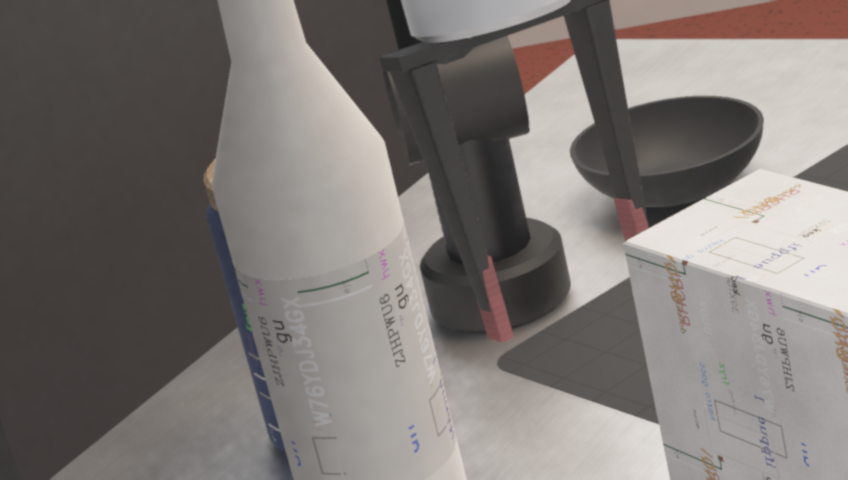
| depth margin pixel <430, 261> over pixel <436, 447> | 0.22 m |
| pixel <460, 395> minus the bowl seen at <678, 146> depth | -0.21 m |
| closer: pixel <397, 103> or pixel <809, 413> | Pixel <809, 413> |
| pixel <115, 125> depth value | 1.39 m |
